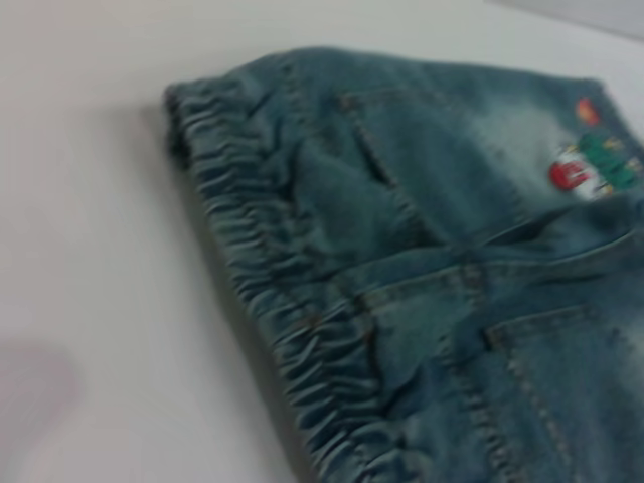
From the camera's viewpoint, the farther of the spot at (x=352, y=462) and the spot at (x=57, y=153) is the spot at (x=57, y=153).
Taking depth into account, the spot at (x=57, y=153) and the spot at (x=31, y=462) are 5.1 inches apart.
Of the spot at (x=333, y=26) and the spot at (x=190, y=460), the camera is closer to the spot at (x=190, y=460).
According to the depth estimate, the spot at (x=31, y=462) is 7.7 inches from the camera.
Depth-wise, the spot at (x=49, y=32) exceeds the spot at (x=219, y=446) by 2.6 inches.
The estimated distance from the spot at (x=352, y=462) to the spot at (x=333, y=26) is 12.6 inches.
